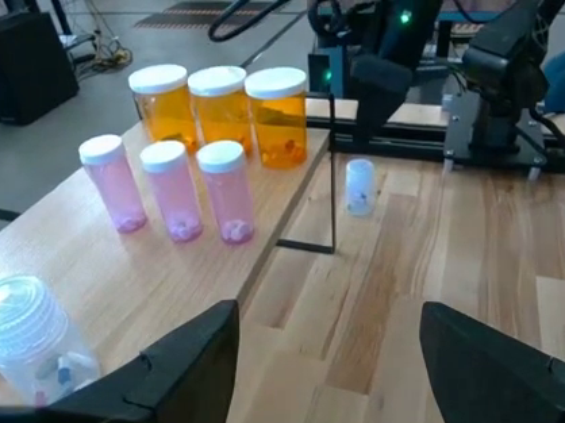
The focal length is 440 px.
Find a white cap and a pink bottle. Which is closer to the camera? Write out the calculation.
White cap: at (273, 83), depth ≈ 31.6 cm
Pink bottle: at (102, 149), depth ≈ 26.9 cm
Comparison: 26.9 < 31.6
Closer to the camera: pink bottle
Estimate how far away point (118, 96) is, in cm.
323.9
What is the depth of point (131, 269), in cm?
27.2
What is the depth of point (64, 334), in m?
0.194
